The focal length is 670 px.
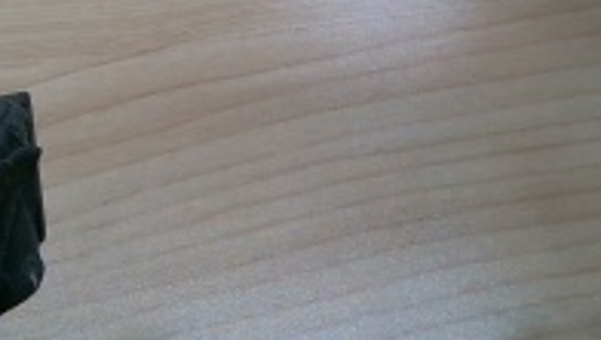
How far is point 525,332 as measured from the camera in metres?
0.119

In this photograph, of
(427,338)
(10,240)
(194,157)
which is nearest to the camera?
(10,240)

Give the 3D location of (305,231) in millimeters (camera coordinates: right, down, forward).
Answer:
(1, 12, 130)

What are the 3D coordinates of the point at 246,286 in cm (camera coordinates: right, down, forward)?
(-1.0, 2.1, 12.4)

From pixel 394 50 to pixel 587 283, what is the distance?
0.066m

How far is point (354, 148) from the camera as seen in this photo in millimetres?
141

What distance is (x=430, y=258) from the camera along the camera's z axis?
0.127m

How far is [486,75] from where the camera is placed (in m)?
0.153

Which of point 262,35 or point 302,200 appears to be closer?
point 302,200

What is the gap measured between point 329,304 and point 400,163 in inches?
1.35

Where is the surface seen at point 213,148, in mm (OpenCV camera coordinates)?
(-19, -5, 141)

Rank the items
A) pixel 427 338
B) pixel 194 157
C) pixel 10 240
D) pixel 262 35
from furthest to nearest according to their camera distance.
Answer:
pixel 262 35 → pixel 194 157 → pixel 427 338 → pixel 10 240

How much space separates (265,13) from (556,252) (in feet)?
0.283

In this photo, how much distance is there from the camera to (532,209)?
0.133 meters

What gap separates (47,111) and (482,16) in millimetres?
106

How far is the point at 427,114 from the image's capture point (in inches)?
5.77

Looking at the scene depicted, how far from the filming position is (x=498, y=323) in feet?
0.395

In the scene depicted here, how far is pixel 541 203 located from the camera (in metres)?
0.134

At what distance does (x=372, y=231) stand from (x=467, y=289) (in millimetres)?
20

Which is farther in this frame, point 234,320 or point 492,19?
point 492,19

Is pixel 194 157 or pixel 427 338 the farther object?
pixel 194 157

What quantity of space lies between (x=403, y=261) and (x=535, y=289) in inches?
0.93

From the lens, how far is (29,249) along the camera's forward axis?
88mm
